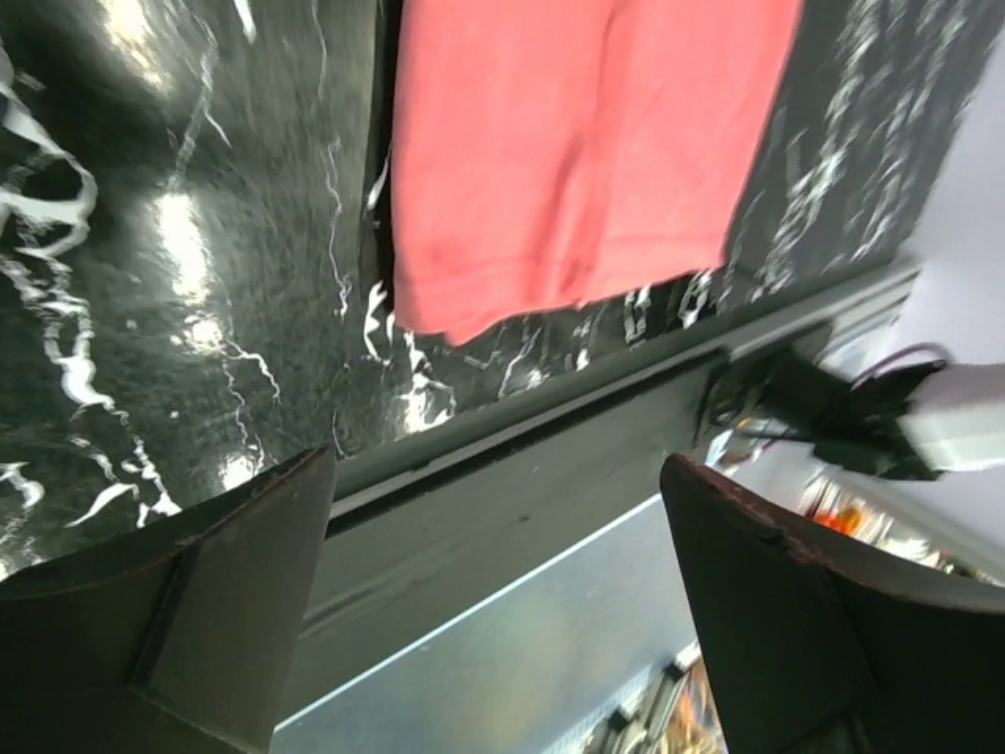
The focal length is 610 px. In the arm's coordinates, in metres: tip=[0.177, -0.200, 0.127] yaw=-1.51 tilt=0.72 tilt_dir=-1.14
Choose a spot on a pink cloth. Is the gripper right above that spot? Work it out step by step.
Pink cloth: pixel (577, 137)
Where the gripper would land: (289, 282)
Error right in the image ~ 0.131 m
Error up in the image ~ 0.035 m
Image right, in the arm's axes = (cos(yaw), sin(yaw)) = (cos(-1.51), sin(-1.51)) = (0.061, -0.998)
Image up, in the arm's axes = (-sin(yaw), cos(yaw)) = (0.998, 0.061)
Move = error right * image right + error up * image up = 0.131 * (0.061, -0.998) + 0.035 * (0.998, 0.061) = (0.043, -0.129) m
New position = tip + move = (0.177, -0.200) + (0.043, -0.129) = (0.220, -0.329) m
Distance to move = sqrt(0.043**2 + (-0.129)**2) = 0.136 m
Lined up (within 0.02 m)? 0.136 >= 0.02, so no
